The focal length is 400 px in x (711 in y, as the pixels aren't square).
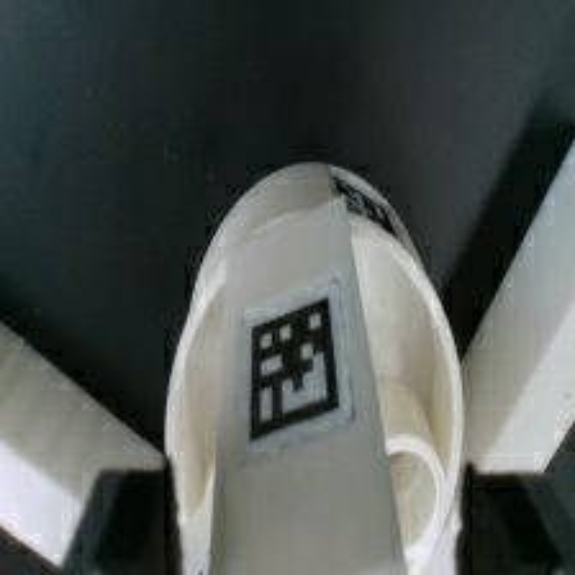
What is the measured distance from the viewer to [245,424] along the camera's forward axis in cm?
8.8

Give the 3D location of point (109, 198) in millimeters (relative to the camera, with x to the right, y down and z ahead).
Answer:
(-67, -17, 149)

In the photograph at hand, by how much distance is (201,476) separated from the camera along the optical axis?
0.153 m

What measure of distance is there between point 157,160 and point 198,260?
0.083 ft

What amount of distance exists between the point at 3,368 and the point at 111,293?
42 millimetres

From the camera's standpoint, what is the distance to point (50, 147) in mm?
144

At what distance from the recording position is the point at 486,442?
142mm

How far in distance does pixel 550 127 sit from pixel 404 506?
0.095 metres

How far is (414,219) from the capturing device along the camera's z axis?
0.500ft

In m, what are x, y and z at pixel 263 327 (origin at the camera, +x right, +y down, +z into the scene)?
(-0.007, 0.006, 0.099)

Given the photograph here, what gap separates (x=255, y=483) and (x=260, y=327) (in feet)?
0.082

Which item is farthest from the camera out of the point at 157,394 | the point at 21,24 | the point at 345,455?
the point at 157,394

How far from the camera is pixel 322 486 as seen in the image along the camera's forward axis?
76mm

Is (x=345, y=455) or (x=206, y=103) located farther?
(x=206, y=103)

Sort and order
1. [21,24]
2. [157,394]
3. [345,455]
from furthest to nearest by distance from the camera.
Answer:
[157,394], [21,24], [345,455]

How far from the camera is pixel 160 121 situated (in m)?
0.143

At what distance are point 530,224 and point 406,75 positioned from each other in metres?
0.059

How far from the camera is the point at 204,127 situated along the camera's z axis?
0.470 feet

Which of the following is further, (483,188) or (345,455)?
(483,188)

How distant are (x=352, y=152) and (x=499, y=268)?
64 millimetres

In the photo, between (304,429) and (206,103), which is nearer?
(304,429)

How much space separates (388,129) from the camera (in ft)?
0.474

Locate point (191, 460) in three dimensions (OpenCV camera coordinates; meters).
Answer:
(-0.036, 0.036, 0.146)
